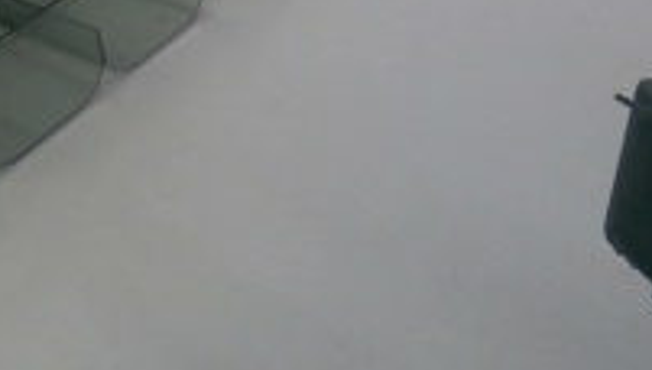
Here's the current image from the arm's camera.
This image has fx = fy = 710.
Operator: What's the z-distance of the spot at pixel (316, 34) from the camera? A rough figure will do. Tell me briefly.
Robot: The depth of the spot at pixel (316, 34) is 0.27 m.
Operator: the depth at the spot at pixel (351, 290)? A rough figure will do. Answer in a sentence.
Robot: Measured from the camera, the spot at pixel (351, 290) is 0.19 m away.
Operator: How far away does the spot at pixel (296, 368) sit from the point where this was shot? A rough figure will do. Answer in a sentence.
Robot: The camera's distance to the spot at pixel (296, 368) comes out to 0.18 m.
